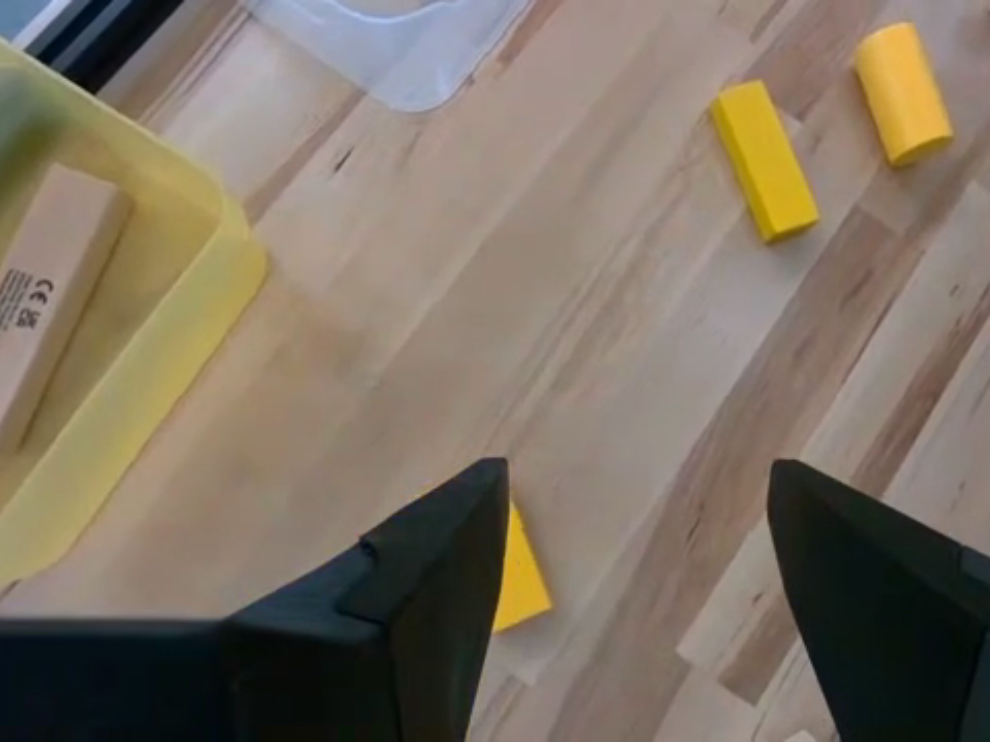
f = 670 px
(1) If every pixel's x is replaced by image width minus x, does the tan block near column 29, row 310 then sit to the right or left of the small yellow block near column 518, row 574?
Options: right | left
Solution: right
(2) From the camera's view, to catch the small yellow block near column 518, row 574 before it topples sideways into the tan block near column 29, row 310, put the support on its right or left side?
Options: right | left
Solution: left
